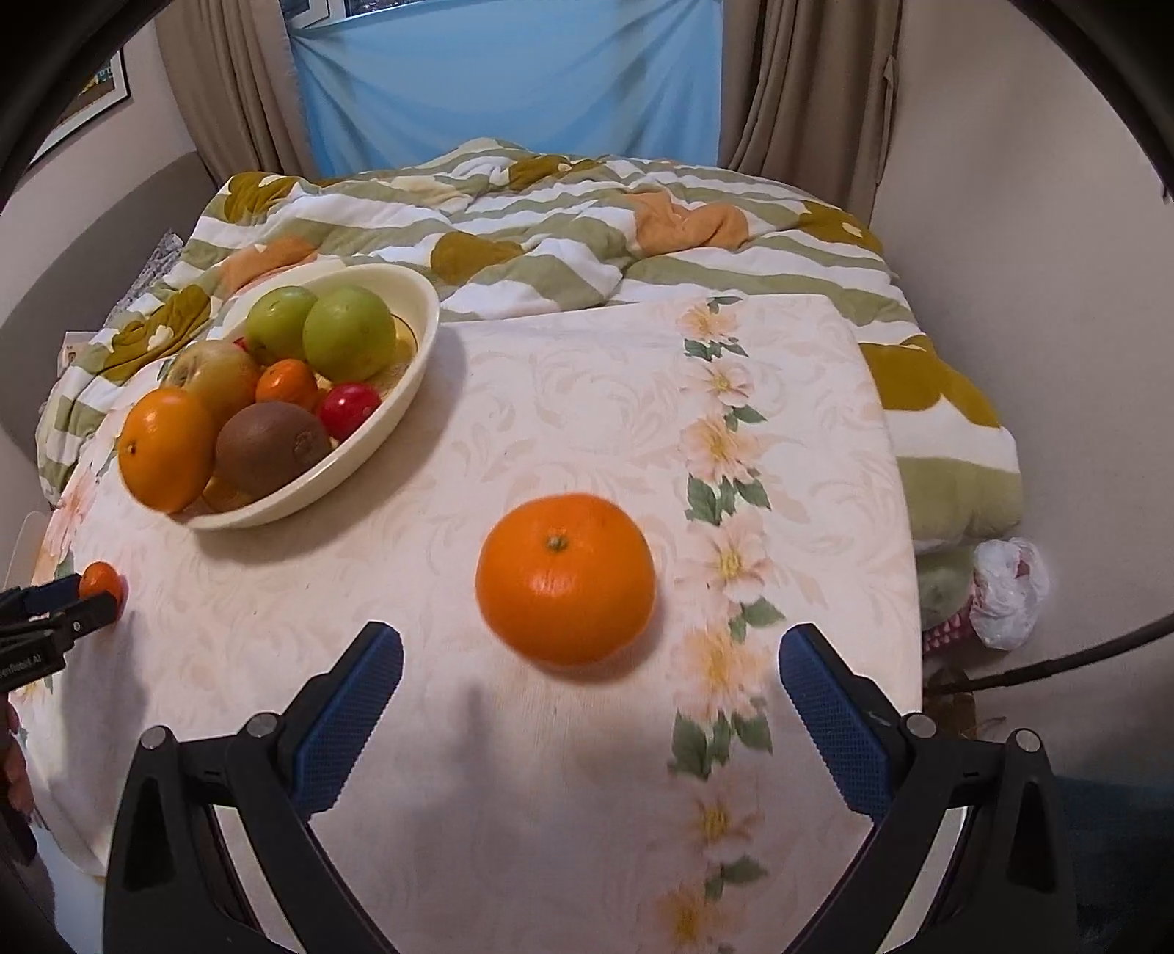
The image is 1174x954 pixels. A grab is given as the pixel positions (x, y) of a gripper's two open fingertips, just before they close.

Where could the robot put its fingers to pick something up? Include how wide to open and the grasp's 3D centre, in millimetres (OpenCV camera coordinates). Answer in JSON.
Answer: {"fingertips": [[455, 618], [675, 568]], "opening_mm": 80, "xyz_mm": [-8, 32, 154]}

